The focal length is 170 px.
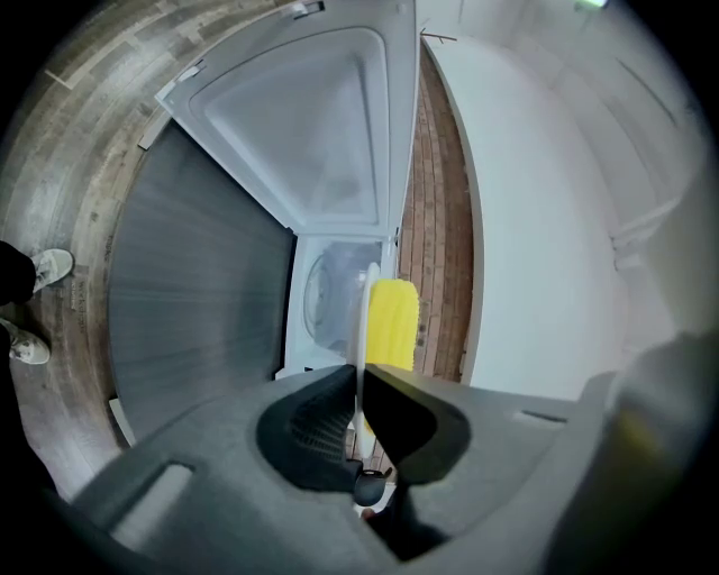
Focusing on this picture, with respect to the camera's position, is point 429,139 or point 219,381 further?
point 429,139

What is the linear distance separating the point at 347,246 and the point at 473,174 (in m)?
0.789

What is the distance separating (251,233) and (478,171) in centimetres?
102.7

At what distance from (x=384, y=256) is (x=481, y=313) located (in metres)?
0.581

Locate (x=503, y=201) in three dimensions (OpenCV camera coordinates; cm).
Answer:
(71.9, -41.9, 63.8)

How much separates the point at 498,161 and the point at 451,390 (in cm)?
118.8

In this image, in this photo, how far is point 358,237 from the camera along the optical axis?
0.364 meters

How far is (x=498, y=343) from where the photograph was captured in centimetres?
60.9

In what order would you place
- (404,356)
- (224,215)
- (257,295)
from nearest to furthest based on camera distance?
1. (404,356)
2. (224,215)
3. (257,295)

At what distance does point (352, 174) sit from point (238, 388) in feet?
1.281

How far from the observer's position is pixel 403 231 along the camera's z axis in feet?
2.732

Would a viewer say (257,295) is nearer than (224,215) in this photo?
No

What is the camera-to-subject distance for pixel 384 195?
22.1 cm

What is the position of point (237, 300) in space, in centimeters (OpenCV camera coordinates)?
(-20.1, 2.4, 24.4)

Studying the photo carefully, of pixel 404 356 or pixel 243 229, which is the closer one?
pixel 404 356

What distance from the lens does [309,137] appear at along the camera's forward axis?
0.137 m

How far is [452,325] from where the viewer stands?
0.765 m

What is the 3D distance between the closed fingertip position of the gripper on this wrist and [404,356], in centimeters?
4.1

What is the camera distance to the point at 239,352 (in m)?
0.250

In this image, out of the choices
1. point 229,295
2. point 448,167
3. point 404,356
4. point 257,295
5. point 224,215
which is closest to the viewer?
point 404,356

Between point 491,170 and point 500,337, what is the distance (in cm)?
84.9

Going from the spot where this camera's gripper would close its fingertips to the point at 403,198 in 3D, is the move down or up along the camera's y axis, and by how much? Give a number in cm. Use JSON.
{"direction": "up", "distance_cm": 17.7}

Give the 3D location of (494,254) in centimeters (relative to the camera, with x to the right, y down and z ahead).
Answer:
(61.0, -14.1, 63.7)

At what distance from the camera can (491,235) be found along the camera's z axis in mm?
643

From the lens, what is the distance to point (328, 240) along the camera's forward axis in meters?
0.393

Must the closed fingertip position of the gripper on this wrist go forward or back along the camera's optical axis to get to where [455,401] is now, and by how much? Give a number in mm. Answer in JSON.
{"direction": "back", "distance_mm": 52}

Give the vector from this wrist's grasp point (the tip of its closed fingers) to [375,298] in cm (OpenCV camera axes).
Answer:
(0.6, -4.3, 2.8)
